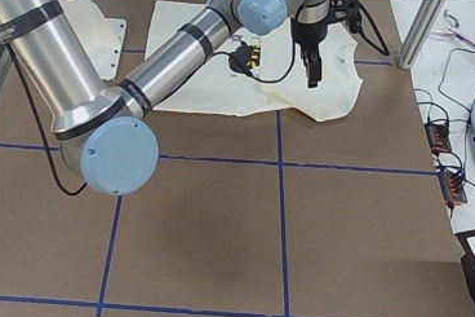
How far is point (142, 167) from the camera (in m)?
0.696
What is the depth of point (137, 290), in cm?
104.2
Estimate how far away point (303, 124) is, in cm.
131.5
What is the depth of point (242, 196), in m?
1.184
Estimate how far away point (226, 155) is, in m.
1.255
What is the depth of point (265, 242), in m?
1.113
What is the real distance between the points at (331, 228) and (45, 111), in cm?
82.9
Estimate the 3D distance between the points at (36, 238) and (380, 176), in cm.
86.3
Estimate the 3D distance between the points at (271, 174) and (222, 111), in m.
0.238
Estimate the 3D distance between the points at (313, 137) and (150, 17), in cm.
68.5
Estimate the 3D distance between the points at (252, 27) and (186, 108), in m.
0.523
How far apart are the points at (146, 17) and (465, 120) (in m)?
1.055
